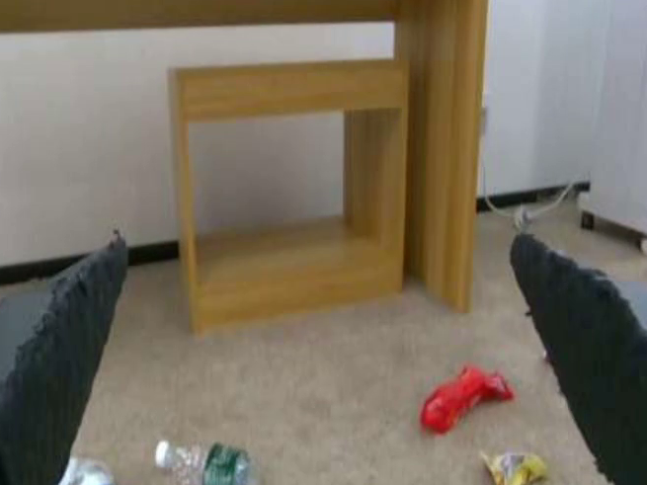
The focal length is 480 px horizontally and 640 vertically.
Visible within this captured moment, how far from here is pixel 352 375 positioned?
3.306 feet

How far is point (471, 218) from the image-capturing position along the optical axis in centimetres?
120.7

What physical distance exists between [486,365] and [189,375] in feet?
2.114

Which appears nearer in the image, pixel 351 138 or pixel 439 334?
pixel 439 334

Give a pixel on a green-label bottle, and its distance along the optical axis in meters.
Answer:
(210, 468), 0.709 meters

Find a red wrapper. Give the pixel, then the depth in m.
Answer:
(462,398), 0.880 m

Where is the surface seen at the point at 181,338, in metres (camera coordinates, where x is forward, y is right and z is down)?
(1.133, -0.354, 0.177)

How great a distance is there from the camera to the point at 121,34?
1421 millimetres

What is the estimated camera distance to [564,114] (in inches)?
81.62

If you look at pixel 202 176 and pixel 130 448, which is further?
pixel 202 176

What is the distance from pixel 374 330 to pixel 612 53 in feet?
3.768

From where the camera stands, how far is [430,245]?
4.401 feet

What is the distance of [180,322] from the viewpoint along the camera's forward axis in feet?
3.941

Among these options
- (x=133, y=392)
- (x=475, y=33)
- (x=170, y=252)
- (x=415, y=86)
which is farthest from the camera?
(x=170, y=252)

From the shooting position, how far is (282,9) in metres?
1.291

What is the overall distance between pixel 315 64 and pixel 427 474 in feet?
2.509

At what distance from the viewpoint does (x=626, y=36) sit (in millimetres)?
1606

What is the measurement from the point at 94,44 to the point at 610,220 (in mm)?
1775

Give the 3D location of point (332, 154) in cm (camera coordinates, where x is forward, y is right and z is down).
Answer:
(172.1, 2.5, -23.8)
